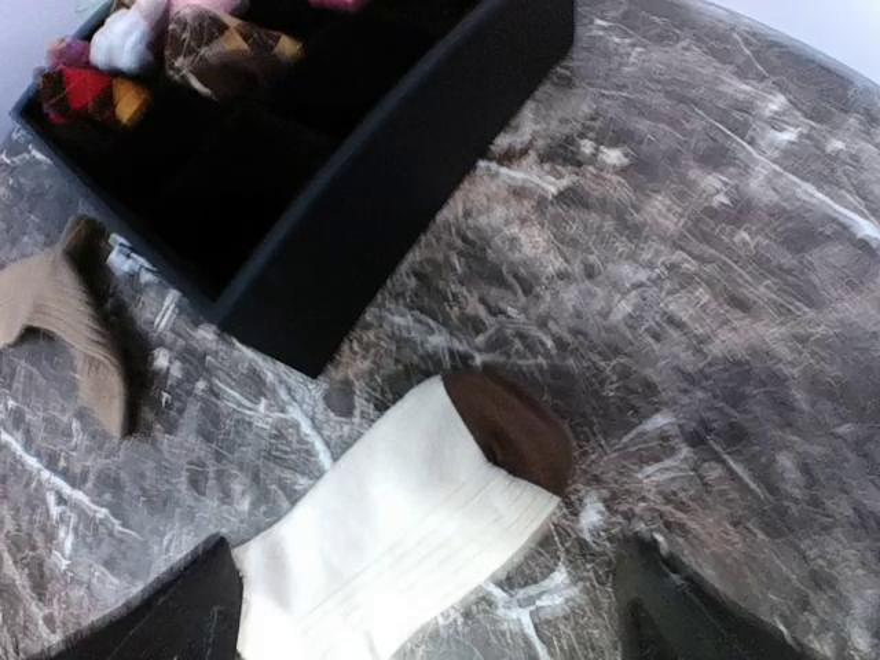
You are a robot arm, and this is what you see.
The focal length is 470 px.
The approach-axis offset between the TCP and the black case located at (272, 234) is 7.8 centimetres.
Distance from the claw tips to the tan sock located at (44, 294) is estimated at 32.6 centimetres.
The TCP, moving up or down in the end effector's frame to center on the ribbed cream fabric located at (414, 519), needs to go 5.3 centimetres down.
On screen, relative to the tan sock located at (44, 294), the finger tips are lower.
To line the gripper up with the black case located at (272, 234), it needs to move 4.9 centimetres to the left.
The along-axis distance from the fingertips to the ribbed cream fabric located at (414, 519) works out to 6.2 centimetres.
